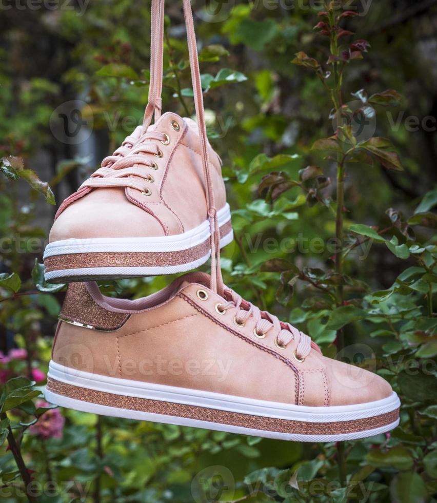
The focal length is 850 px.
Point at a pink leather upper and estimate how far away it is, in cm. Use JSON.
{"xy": [153, 206], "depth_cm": 63.4}
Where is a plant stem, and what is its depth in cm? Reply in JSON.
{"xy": [340, 288], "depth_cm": 78.4}
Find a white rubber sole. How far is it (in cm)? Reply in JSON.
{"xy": [222, 407], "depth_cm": 64.3}
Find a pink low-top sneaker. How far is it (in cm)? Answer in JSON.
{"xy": [210, 367], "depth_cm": 64.7}
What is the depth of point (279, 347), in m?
0.67
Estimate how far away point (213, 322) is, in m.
0.66
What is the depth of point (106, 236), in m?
0.60
